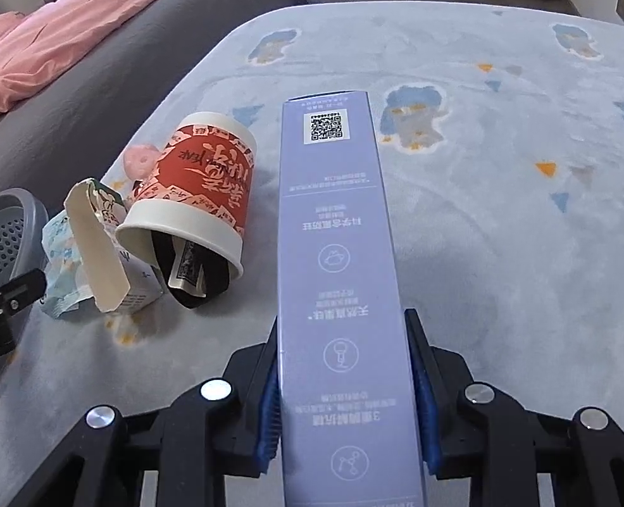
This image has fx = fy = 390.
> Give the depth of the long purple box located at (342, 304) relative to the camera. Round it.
10 cm.
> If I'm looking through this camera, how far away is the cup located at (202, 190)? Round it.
19 cm.
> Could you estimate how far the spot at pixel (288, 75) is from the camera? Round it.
35 cm.
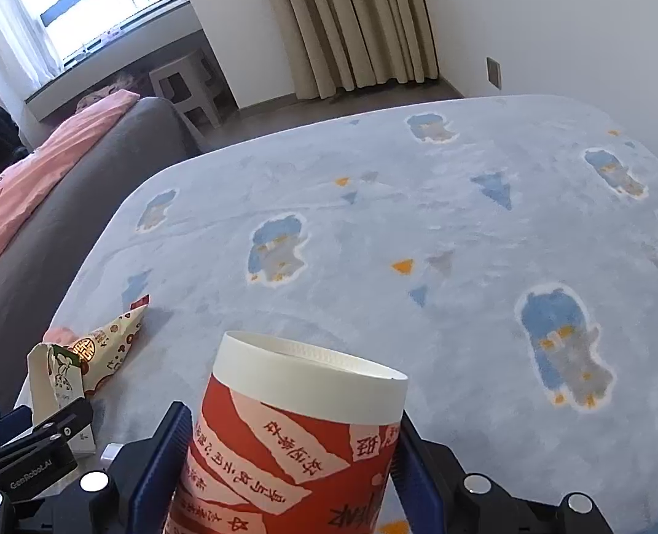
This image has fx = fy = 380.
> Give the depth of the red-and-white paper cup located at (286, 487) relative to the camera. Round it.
7 cm.
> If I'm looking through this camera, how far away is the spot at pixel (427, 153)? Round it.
37 cm.
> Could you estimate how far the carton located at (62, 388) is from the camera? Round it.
20 cm.
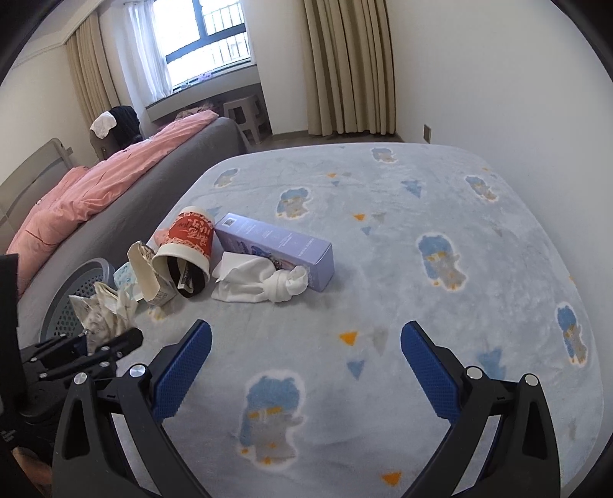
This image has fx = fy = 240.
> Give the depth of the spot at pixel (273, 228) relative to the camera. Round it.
25 cm.
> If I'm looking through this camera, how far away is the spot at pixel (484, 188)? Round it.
33 cm.
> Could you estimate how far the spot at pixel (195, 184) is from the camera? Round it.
49 cm.
